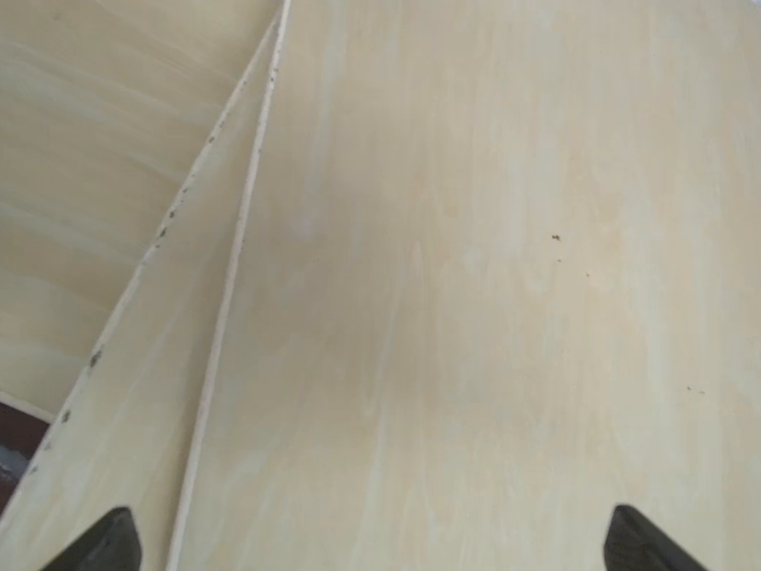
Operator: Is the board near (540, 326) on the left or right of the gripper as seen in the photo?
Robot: right
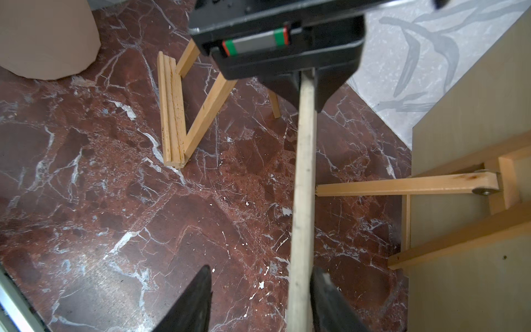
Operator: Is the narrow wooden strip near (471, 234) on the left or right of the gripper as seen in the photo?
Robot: right
